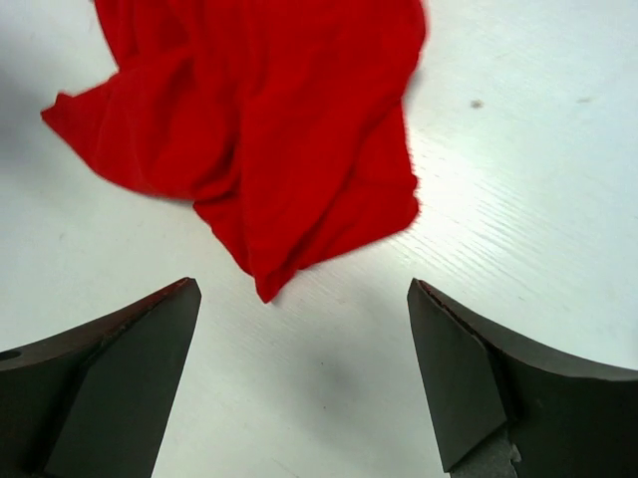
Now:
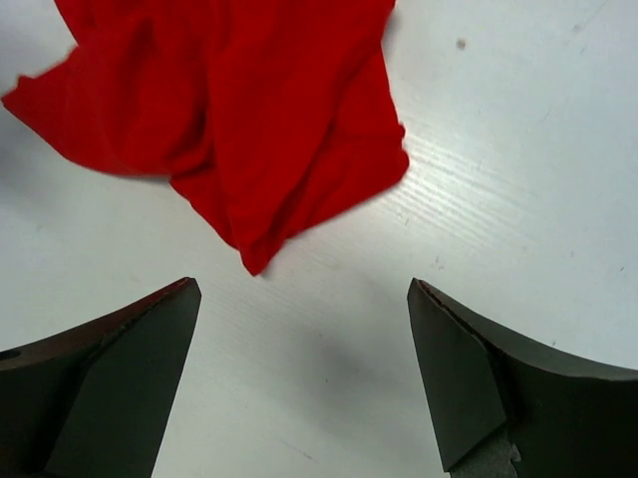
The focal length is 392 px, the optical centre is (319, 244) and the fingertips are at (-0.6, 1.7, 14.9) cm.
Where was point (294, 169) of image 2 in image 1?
[314, 208]
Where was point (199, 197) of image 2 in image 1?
[221, 224]
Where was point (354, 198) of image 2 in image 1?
[366, 238]
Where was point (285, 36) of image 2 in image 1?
[315, 86]
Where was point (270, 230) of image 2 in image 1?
[286, 260]
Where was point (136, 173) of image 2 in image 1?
[161, 195]
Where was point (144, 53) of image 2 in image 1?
[182, 87]
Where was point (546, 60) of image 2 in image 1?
[554, 127]
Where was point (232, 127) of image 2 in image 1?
[260, 166]
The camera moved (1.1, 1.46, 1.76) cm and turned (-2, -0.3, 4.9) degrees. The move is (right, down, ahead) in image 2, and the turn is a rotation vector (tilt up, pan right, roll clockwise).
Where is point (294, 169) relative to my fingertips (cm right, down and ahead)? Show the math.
Same point in image 1: (314, 208)
Lens distortion: small
Corrected for the turn = (314, 208) rotated by (2, 0.3, -4.9) degrees = (312, 195)
Shift in y = 195 - 169 = 26 px
Pixels from centre = 195 - 244 = -49 px
Depth = (focal length · move down - pixels from centre · move ahead) / shift = (392 · 1.46 - (-49) · 1.76) / 26 = (572.32 - (-86.24)) / 26 = 658.56 / 26 = 25.3 cm
Right of the camera = (x - centre x) · depth / focal length = (294 - 319) · 25.3 / 392 = -1.6 cm
Down from the camera = (y - centre y) · depth / focal length = (169 - 244) · 25.3 / 392 = -4.8 cm
From the fingertips = (right, down, depth) - fingertips = (-1.6, -4.8, 25.3) - (-0.6, 1.7, 14.9) = (-1.0, -6.5, 10.4) cm
Between the fingers? no
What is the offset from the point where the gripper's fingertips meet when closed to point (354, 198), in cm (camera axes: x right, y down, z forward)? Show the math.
Same point in image 1: (366, 238)
Lens distortion: small
Corrected for the turn = (366, 238) rotated by (2, 0.3, -4.9) degrees = (367, 220)
Shift in y = 220 - 198 = 22 px
Pixels from centre = 220 - 244 = -24 px
Depth = (focal length · move down - pixels from centre · move ahead) / shift = (392 · 1.46 - (-24) · 1.76) / 22 = (572.32 - (-42.24)) / 22 = 614.56 / 22 = 27.9 cm
Right of the camera = (x - centre x) · depth / focal length = (354 - 319) · 27.9 / 392 = 2.5 cm
Down from the camera = (y - centre y) · depth / focal length = (198 - 244) · 27.9 / 392 = -3.3 cm
From the fingertips = (right, down, depth) - fingertips = (2.5, -3.3, 27.9) - (-0.6, 1.7, 14.9) = (3.1, -5.0, 13.0) cm
Between the fingers? no
